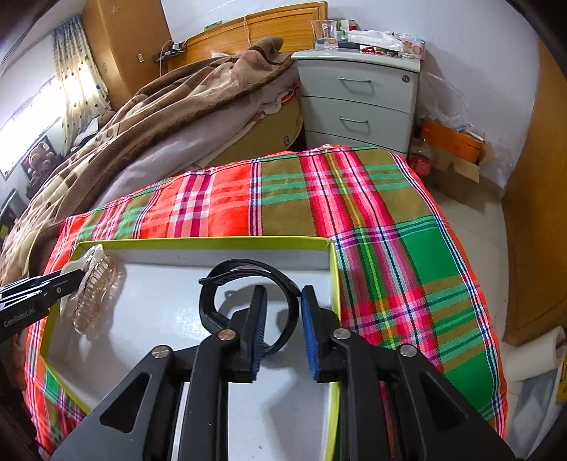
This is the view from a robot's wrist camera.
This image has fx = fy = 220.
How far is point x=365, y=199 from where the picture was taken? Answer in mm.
181
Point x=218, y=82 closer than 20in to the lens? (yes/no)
No
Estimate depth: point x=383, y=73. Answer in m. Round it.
0.44
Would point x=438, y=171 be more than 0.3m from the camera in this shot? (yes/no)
Yes
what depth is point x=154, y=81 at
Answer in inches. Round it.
35
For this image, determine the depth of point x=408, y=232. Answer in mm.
154
